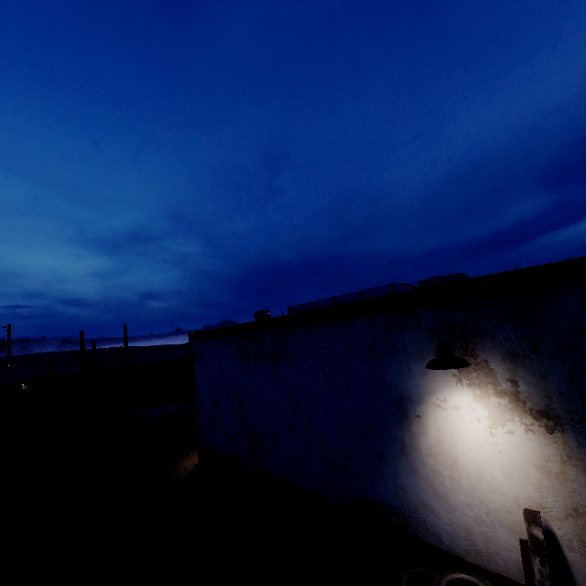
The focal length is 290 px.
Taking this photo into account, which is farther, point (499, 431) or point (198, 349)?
point (198, 349)

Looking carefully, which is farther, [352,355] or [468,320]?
[352,355]

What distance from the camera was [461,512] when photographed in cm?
370

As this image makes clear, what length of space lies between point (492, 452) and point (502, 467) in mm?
163

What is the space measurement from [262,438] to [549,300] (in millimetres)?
6016

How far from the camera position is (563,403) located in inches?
117

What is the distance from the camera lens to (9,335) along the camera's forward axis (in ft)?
74.6

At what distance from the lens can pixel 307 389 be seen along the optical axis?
569cm

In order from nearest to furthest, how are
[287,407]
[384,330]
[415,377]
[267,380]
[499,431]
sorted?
[499,431]
[415,377]
[384,330]
[287,407]
[267,380]

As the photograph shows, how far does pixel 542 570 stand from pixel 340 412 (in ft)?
9.28

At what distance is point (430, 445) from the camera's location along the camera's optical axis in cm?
397

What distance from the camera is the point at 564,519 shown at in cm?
299

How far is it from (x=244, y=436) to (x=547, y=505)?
5943 mm

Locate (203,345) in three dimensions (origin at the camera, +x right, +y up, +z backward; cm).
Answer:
(-273, -161, -895)

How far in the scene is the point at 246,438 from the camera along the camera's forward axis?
23.8 ft

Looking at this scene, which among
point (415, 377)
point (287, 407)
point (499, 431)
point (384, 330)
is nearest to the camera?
point (499, 431)

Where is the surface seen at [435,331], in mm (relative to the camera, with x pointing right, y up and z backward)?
(1899, -519, -3908)

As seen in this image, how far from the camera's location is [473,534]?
11.8 ft

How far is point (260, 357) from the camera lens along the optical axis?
22.3 ft

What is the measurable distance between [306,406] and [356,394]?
1300 millimetres

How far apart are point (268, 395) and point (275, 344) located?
119 centimetres

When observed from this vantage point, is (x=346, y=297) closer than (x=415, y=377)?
No

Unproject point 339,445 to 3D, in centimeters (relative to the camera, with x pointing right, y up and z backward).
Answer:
(81, -267, -512)
